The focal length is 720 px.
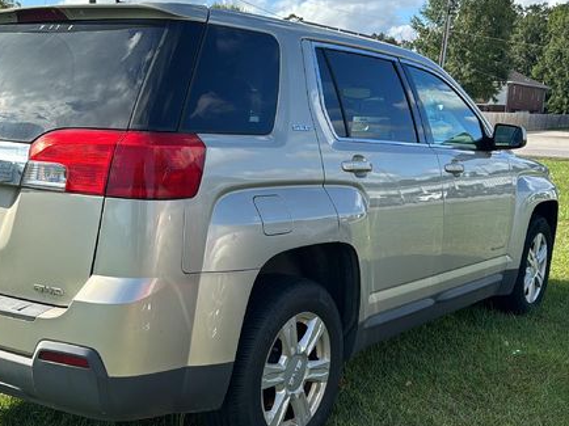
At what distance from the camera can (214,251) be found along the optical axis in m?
2.59

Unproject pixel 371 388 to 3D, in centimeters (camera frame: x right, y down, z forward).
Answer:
(48, 98, 400)

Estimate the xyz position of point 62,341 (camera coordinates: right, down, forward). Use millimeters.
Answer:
(-767, 443, 2426)

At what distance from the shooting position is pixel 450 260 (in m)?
4.37

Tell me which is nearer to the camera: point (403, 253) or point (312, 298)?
point (312, 298)

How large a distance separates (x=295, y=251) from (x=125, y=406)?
42.9 inches

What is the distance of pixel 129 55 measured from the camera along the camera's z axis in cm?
265

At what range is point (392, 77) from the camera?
13.5ft

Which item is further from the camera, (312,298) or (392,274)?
(392,274)

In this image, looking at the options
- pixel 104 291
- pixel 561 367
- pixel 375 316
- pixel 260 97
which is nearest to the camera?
pixel 104 291

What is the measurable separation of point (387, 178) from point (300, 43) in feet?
2.63

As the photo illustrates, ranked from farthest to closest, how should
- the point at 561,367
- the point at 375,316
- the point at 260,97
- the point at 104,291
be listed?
the point at 561,367 → the point at 375,316 → the point at 260,97 → the point at 104,291

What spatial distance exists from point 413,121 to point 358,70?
1.77ft

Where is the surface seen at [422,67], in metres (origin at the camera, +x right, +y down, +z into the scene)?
(0.83, -0.88, 4.46)

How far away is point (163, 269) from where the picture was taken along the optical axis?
2.44 meters

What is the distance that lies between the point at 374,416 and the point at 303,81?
169 cm

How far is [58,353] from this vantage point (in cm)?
242

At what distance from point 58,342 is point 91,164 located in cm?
63

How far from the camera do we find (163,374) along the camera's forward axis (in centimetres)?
252

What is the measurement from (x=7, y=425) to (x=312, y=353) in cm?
148

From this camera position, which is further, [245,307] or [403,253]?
[403,253]

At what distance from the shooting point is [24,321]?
249cm

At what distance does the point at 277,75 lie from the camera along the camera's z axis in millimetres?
3146
